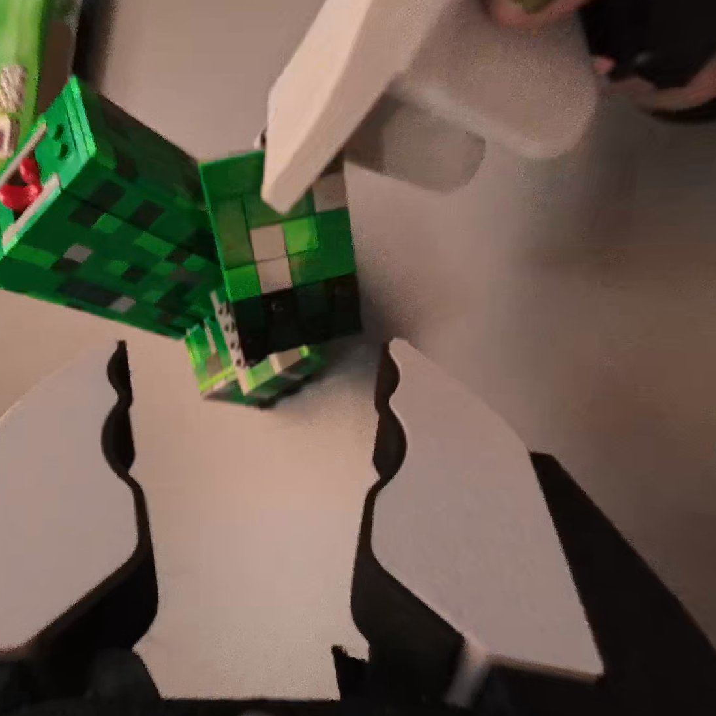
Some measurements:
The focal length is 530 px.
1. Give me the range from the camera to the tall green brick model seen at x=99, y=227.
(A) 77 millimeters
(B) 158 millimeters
B
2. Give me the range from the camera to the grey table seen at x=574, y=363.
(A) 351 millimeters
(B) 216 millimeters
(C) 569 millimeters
B
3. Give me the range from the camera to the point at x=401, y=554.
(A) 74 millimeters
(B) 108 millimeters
A
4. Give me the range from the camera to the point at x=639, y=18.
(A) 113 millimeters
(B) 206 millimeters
A
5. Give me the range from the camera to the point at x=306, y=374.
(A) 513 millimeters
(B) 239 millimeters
B
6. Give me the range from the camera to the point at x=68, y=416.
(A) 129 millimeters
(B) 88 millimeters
B
